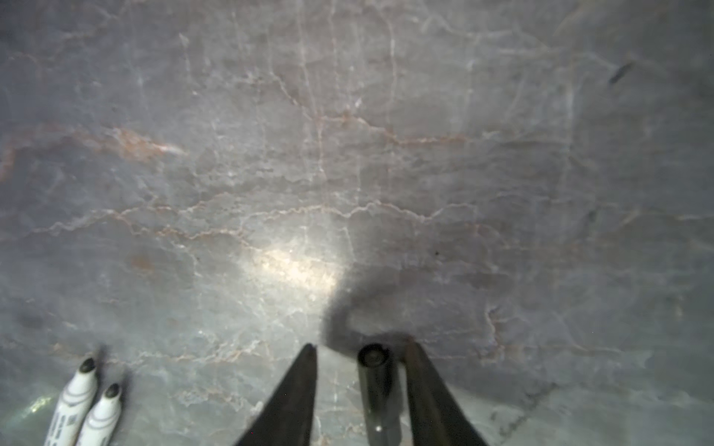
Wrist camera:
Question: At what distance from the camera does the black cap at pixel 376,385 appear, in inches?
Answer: around 3.6 in

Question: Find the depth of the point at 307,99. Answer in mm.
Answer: around 84 mm

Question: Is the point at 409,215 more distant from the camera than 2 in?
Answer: yes

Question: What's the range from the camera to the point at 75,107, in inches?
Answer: around 4.1 in

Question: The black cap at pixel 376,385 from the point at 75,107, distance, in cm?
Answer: around 16.0 cm

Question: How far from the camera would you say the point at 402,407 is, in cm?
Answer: around 10.1 cm

